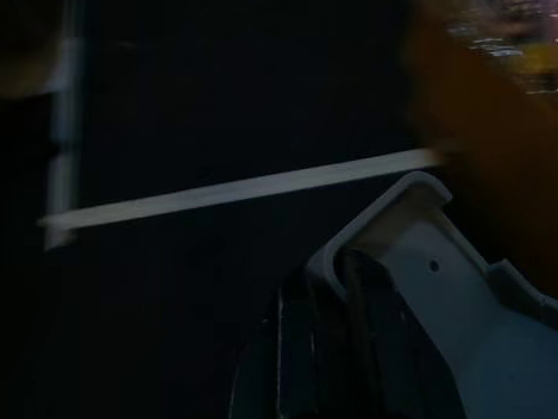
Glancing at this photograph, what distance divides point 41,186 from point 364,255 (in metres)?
0.902

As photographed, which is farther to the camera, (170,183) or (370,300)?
(170,183)

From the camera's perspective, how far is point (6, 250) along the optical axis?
84.7 centimetres

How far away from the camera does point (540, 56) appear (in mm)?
411

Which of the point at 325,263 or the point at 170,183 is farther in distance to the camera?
the point at 170,183

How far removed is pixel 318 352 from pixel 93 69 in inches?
40.10

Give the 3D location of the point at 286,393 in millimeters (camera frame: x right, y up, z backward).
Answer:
(1, -26, -69)

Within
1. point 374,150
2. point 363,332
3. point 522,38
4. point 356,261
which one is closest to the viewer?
point 363,332

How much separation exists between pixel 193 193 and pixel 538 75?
1.844 feet

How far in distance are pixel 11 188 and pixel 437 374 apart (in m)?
0.971

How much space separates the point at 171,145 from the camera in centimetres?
87.3

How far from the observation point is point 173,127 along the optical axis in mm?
887

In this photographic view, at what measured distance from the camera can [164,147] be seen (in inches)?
34.41

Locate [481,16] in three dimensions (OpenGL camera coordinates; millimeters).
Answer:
(190, 182, -447)

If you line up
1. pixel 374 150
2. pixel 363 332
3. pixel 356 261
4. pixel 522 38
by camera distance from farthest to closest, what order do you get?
pixel 374 150, pixel 522 38, pixel 356 261, pixel 363 332

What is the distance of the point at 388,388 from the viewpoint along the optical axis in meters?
0.068

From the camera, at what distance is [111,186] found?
2.823 feet

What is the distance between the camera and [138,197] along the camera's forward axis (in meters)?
0.843

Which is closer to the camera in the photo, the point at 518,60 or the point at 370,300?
the point at 370,300

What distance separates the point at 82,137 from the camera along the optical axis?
2.990 feet

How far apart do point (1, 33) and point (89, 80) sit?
0.558 ft

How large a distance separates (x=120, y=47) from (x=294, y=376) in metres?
1.030

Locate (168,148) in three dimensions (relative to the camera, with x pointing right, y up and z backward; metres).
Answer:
(-0.197, 0.110, -0.871)
